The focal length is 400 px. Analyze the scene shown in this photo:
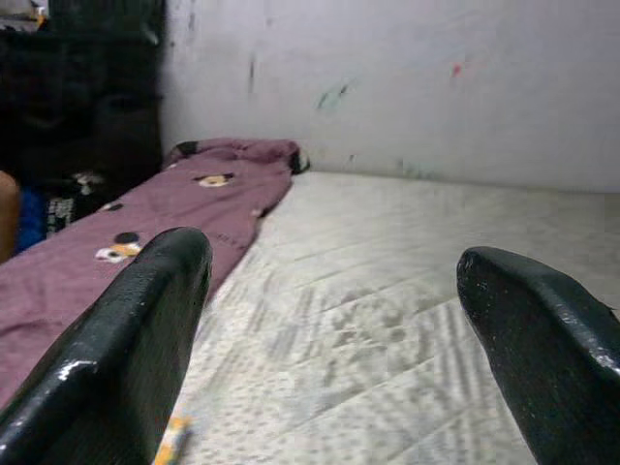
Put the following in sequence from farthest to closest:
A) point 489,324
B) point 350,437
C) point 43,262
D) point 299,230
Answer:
point 299,230, point 43,262, point 350,437, point 489,324

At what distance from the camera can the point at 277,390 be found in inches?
21.38

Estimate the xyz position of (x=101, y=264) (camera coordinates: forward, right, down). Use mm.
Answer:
(794, -431, 70)

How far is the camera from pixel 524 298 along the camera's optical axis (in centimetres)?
7.5

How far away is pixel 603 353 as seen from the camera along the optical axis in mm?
59

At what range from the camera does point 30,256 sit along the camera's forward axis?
82.9cm

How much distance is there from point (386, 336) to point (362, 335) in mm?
38

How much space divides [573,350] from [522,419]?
0.023 metres

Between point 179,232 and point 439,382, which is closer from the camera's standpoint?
point 179,232

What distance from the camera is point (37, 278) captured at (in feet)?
2.447

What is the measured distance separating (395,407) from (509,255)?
0.497 m

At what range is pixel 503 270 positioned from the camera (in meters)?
0.083

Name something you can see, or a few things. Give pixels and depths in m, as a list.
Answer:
- mattress [388,290]: 0.782 m

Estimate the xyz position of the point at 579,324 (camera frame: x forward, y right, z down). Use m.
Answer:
(0.064, 0.043, 0.015)

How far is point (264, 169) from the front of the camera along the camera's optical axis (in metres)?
1.370

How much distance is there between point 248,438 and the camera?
1.561 feet

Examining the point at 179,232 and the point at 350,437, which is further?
the point at 350,437

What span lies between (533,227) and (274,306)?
779 mm
